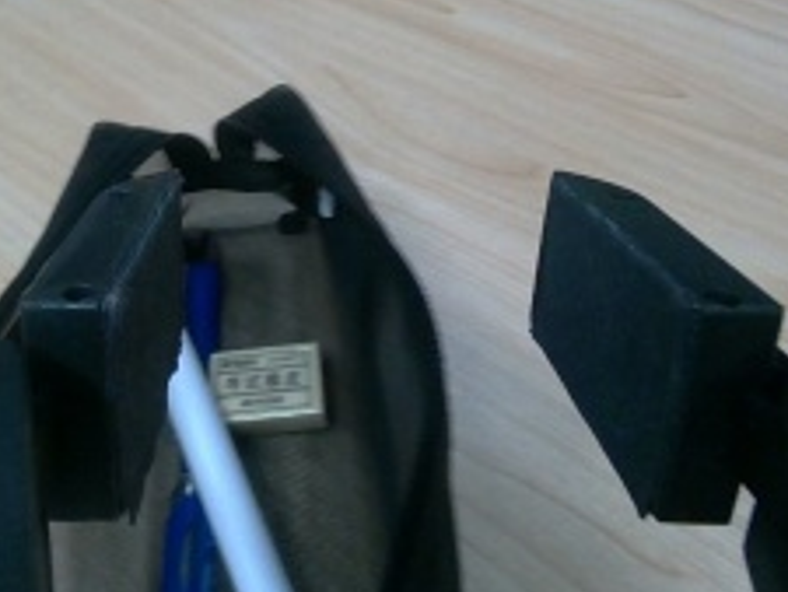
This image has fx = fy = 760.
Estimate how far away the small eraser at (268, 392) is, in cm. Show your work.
True size ~ 2.3 cm
Endpoints: (265, 349), (271, 429)
Size in pixels = sqrt((271 - 265)**2 + (429 - 349)**2) = 80 px
Distance from the camera = focal length * true size / size in pixels = 760 * 2.3 / 80 = 21.8 cm
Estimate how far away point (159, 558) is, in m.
0.19
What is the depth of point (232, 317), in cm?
24.7
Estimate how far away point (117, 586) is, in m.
0.19
